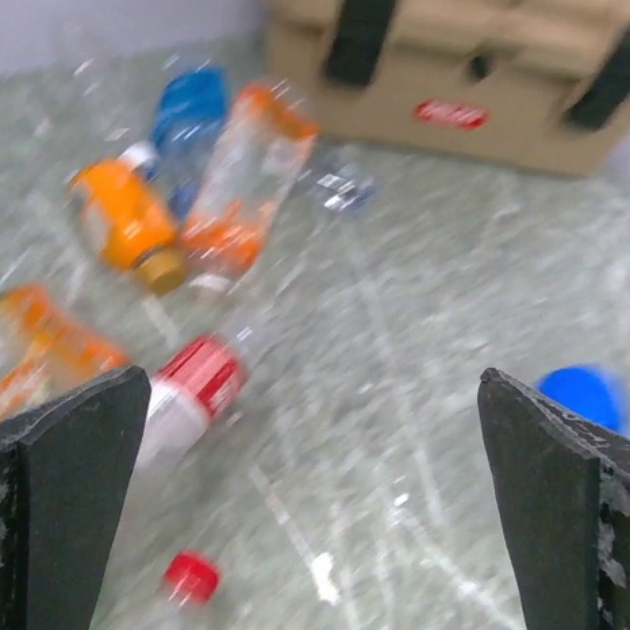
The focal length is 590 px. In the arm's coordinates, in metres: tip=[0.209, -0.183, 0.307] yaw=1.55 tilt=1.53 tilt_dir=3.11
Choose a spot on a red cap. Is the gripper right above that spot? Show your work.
Red cap: pixel (191, 575)
Spot straight below the gripper: (218, 595)
Offset right in the picture: about -0.020 m
Offset up in the picture: about 0.003 m
Picture right, in the arm's axes = (cos(yaw), sin(yaw)) = (cos(1.55), sin(1.55)) = (0.021, 1.000)
Picture up, in the arm's axes = (-sin(yaw), cos(yaw)) = (-1.000, 0.021)
Move = offset right * picture right + offset up * picture up = -0.020 * (0.021, 1.000) + 0.003 * (-1.000, 0.021) = (-0.003, -0.020) m
Target = tip + move = (0.209, -0.183) + (-0.003, -0.020) = (0.206, -0.203) m
Distance to move = sqrt((-0.003)^2 + (-0.020)^2) = 0.02022 m
Lined up (within 0.02 m)? 0.02022 >= 0.02, so no
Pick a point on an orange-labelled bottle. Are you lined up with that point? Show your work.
Orange-labelled bottle: pixel (127, 225)
Spot straight below the gripper: (218, 595)
Offset right in the picture: about -0.108 m
Offset up in the picture: about 0.256 m
Picture right, in the arm's axes = (cos(yaw), sin(yaw)) = (cos(1.55), sin(1.55)) = (0.021, 1.000)
Picture up, in the arm's axes = (-sin(yaw), cos(yaw)) = (-1.000, 0.021)
Move = offset right * picture right + offset up * picture up = -0.108 * (0.021, 1.000) + 0.256 * (-1.000, 0.021) = (-0.258, -0.103) m
Target = tip + move = (0.209, -0.183) + (-0.258, -0.103) = (-0.049, -0.286) m
Distance to move = sqrt((-0.258)^2 + (-0.103)^2) = 0.278 m
Lined up (within 0.02 m)? 0.278 >= 0.02, so no
